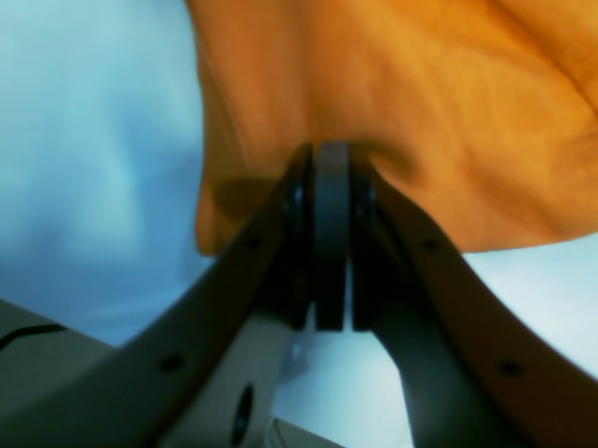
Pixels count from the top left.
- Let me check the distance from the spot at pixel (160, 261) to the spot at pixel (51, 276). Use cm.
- roughly 3 cm
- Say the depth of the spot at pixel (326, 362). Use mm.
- Around 128 mm.
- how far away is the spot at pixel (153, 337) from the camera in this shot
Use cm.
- 6 cm from the camera.
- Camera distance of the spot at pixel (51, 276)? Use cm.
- It's about 13 cm away.
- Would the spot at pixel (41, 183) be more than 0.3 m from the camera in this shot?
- no
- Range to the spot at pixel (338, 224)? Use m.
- The depth is 0.09 m.
